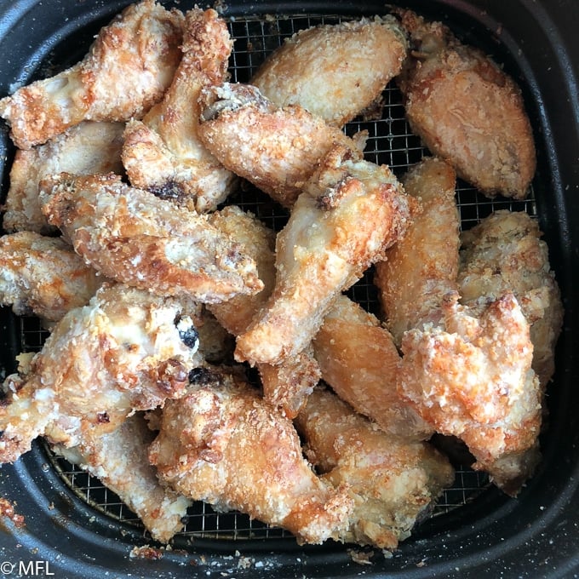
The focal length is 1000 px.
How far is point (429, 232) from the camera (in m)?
0.39
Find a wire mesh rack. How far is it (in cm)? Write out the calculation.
Position in the image: (377, 151)
Endpoints: (190, 534), (343, 19)
Span in the image = √((343 − 190)² + (534 − 19)²) = 537 px
Real span ≈ 22.4 cm
Depth = focal length × real span / span in the image = 1000 × 22.4 / 537 = 41.7 cm
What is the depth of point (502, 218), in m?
0.40
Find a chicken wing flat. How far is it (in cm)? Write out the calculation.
Position in the image: (146, 238)
Endpoints: (41, 191), (259, 289)
Span in the image = √((259 − 41)² + (289 − 191)²) = 239 px
Real span ≈ 8.5 cm
Depth = focal length × real span / span in the image = 1000 × 8.5 / 239 = 35.6 cm
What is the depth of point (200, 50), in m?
0.38
